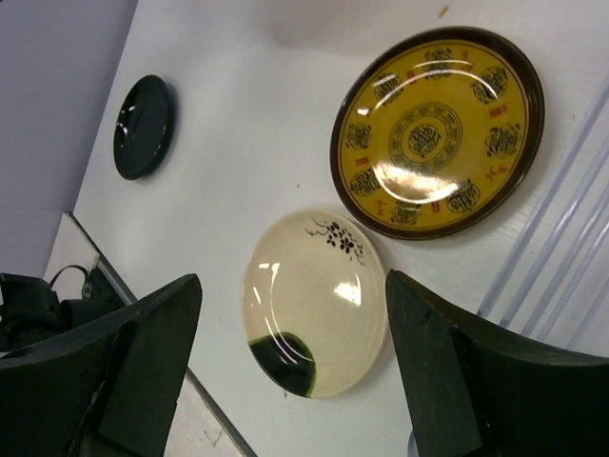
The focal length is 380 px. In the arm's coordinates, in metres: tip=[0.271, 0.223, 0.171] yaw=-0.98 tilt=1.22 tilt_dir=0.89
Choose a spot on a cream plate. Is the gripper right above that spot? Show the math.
Cream plate: pixel (314, 285)
Where the gripper would land: (431, 297)
Offset right in the picture ≈ -0.100 m
Offset up in the picture ≈ 0.016 m
Picture right, in the arm's axes = (cos(yaw), sin(yaw)) = (cos(-0.98), sin(-0.98)) = (0.557, -0.830)
Picture up, in the arm's axes = (-sin(yaw), cos(yaw)) = (0.830, 0.557)
Move = offset right * picture right + offset up * picture up = -0.100 * (0.557, -0.830) + 0.016 * (0.830, 0.557) = (-0.042, 0.092) m
Target = tip + move = (0.271, 0.223) + (-0.042, 0.092) = (0.229, 0.315) m
Distance to move = sqrt((-0.042)^2 + 0.092^2) = 0.101 m
Lined up (within 0.02 m)? 0.101 >= 0.02, so no
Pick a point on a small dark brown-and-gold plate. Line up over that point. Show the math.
Small dark brown-and-gold plate: pixel (439, 128)
Where the gripper would land: (431, 297)
Offset right in the picture ≈ 0.019 m
Offset up in the picture ≈ 0.117 m
Picture right, in the arm's axes = (cos(yaw), sin(yaw)) = (cos(-0.98), sin(-0.98)) = (0.557, -0.830)
Picture up, in the arm's axes = (-sin(yaw), cos(yaw)) = (0.830, 0.557)
Move = offset right * picture right + offset up * picture up = 0.019 * (0.557, -0.830) + 0.117 * (0.830, 0.557) = (0.108, 0.049) m
Target = tip + move = (0.271, 0.223) + (0.108, 0.049) = (0.379, 0.272) m
Distance to move = sqrt(0.108^2 + 0.049^2) = 0.119 m
Lined up before moving (within 0.02 m)? 0.119 >= 0.02, so no
